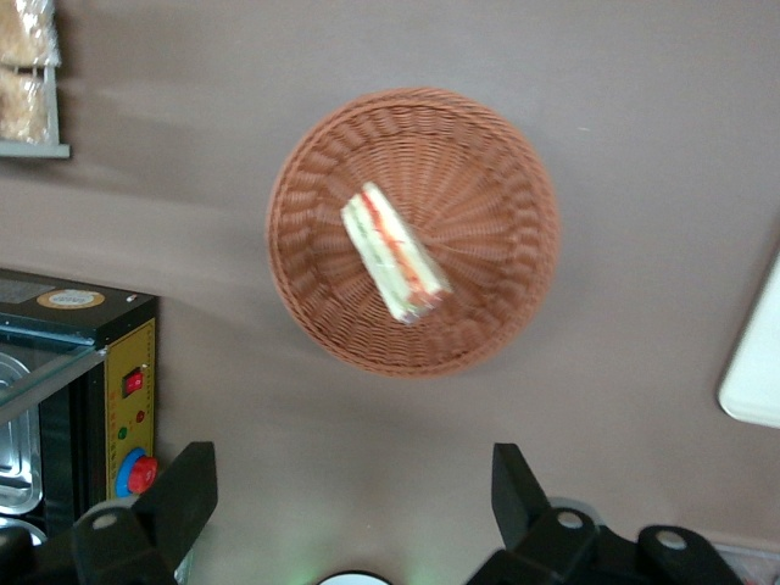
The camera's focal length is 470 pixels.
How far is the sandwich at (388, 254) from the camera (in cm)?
44.5
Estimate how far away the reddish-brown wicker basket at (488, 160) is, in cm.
47.3
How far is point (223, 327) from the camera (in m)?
0.57
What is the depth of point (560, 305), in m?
0.54
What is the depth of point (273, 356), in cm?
58.1
